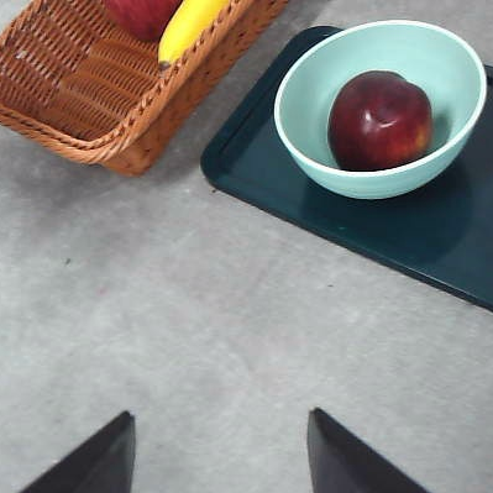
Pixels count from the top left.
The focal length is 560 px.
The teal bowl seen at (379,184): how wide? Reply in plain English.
The span of the teal bowl seen at (379,184) from edge to edge is 12.0 cm.
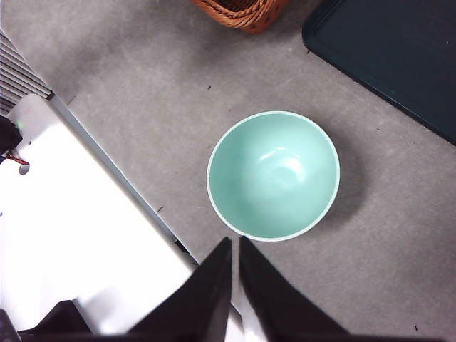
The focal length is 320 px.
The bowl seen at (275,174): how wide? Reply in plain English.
The span of the bowl seen at (275,174) from edge to edge is 12.2 cm.
